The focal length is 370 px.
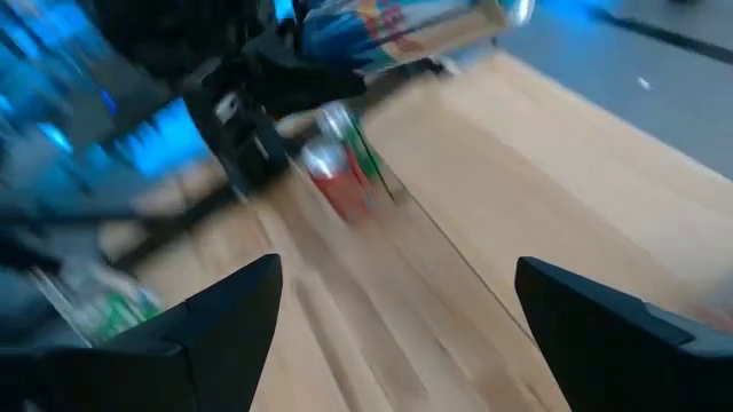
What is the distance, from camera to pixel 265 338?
91mm

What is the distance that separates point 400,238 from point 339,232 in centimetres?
9.9

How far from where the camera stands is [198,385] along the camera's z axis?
0.205 ft

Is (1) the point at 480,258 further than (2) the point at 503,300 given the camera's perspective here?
Yes

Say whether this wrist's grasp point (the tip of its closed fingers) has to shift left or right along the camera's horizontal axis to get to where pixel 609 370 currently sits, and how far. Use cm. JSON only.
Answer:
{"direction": "right", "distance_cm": 3.5}

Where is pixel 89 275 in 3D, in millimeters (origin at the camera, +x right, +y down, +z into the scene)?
(-385, 95, 498)

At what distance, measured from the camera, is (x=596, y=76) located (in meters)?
1.636

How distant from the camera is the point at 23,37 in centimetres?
223.8

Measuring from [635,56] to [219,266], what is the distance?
1.890 meters

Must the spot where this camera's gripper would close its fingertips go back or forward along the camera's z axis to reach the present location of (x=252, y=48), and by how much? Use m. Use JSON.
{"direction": "forward", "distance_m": 0.132}

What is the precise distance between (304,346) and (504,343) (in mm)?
248

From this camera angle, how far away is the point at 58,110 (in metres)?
2.261

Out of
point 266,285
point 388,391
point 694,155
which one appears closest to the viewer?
point 266,285

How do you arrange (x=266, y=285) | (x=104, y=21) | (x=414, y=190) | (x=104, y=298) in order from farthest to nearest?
(x=104, y=298) > (x=414, y=190) > (x=104, y=21) > (x=266, y=285)

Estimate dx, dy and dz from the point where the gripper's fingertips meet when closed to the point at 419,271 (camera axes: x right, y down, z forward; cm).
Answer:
(4.9, 6.8, 37.6)

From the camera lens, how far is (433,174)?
0.376 metres

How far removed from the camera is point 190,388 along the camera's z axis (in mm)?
60

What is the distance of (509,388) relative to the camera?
1.246ft

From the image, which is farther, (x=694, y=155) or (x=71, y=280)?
(x=694, y=155)

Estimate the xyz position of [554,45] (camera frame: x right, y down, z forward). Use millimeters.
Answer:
(900, -798, 1833)

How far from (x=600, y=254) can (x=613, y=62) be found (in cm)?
177.3

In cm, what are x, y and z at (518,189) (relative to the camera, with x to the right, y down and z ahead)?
(13.0, -1.5, 33.5)

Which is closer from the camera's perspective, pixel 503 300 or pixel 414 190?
pixel 503 300

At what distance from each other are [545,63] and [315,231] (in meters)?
1.687

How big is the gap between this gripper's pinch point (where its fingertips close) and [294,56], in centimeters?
18.9

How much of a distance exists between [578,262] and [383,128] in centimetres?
25.3

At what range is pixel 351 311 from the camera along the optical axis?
1.597ft
